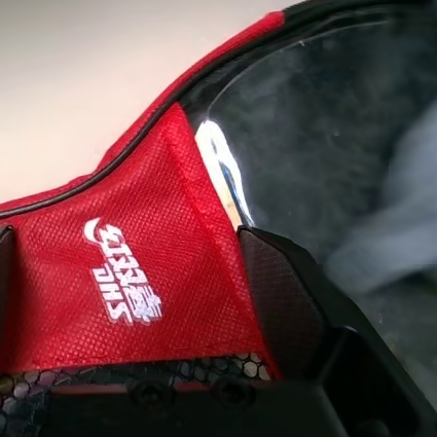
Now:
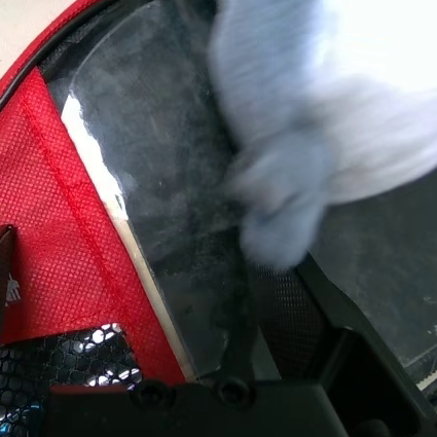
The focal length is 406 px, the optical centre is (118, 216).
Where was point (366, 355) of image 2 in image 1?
on the gripper
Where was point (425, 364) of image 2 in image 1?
out of view
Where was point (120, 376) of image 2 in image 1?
hidden
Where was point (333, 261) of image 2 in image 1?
out of view
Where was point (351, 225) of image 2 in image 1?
out of view
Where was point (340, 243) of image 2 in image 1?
out of view
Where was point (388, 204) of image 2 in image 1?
out of view
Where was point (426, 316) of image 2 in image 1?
out of view
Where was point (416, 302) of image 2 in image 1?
out of view
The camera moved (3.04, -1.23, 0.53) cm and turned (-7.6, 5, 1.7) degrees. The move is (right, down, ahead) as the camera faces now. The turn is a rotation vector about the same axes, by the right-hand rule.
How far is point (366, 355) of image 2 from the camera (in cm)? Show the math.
Match in image 1: it moves with the camera, so can't triangulate
Estimated depth ≈ 7.7 cm
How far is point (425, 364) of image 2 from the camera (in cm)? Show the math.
Match in image 1: out of view, so can't triangulate
Estimated depth ≈ 13.0 cm
